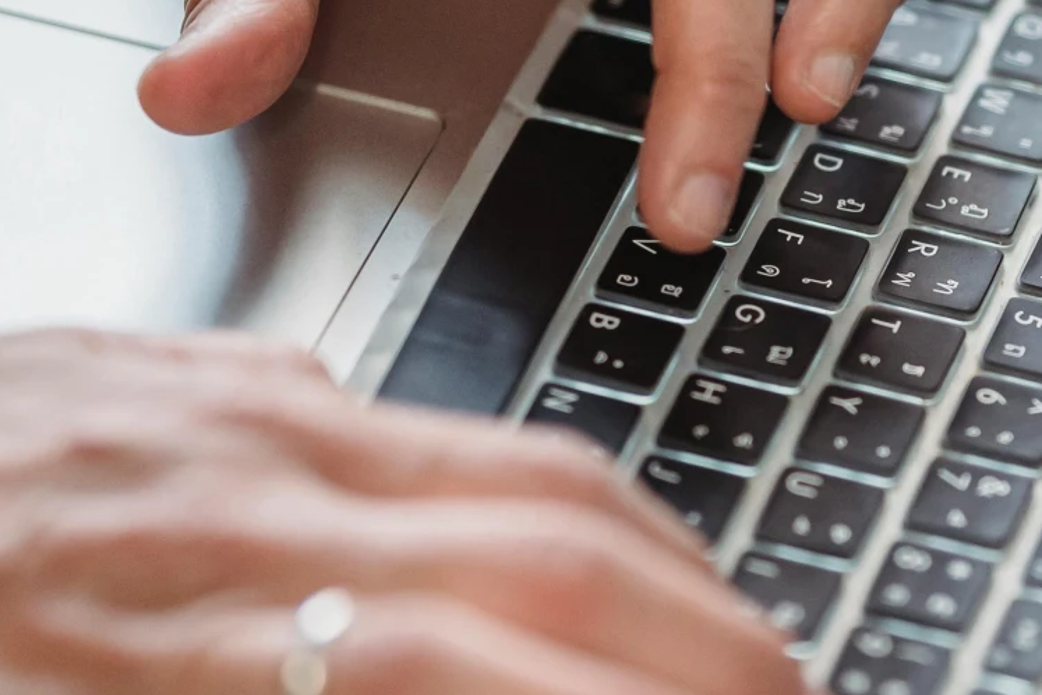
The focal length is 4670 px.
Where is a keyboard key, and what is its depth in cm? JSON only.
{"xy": [509, 270], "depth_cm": 89.0}
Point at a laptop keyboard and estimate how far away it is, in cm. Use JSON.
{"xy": [840, 473], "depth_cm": 86.1}
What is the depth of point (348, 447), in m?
0.819
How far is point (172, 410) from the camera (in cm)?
82.4
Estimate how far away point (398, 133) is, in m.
0.920
